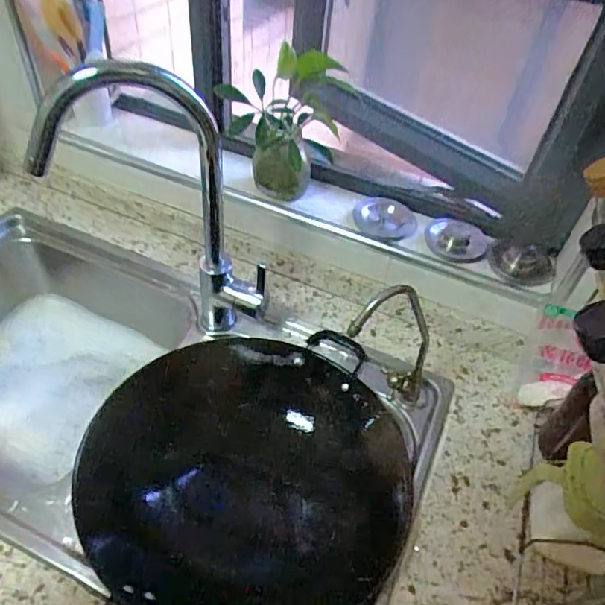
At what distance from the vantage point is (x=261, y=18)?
111.3cm

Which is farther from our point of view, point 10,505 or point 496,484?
point 496,484

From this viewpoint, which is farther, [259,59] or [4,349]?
[259,59]

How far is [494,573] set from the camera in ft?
1.734

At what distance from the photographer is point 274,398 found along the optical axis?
2.097ft

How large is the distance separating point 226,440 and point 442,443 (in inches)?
10.09

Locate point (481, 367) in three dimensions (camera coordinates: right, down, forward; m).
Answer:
(0.243, 0.088, 0.707)

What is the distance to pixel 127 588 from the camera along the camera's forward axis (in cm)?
46.7

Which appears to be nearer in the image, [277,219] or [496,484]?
[496,484]

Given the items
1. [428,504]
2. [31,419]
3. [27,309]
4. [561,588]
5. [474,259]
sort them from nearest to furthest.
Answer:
[561,588]
[428,504]
[474,259]
[31,419]
[27,309]

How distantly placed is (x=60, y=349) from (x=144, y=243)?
0.735ft

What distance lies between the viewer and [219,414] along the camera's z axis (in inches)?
24.05

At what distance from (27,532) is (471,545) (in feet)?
1.482

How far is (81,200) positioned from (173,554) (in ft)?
2.009

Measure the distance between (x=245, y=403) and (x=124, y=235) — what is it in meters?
0.390

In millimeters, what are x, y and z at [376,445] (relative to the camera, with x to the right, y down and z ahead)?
(84, 161, 589)

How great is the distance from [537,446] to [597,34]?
0.479 metres

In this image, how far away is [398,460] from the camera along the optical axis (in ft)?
1.904

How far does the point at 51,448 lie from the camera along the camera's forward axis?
28.77 inches

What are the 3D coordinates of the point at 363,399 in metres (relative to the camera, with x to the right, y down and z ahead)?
(0.076, 0.121, 0.649)

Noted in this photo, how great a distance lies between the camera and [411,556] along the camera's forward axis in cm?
52.9

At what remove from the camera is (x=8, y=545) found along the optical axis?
507 mm

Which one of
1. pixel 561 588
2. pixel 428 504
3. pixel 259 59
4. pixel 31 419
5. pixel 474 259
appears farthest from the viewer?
pixel 259 59
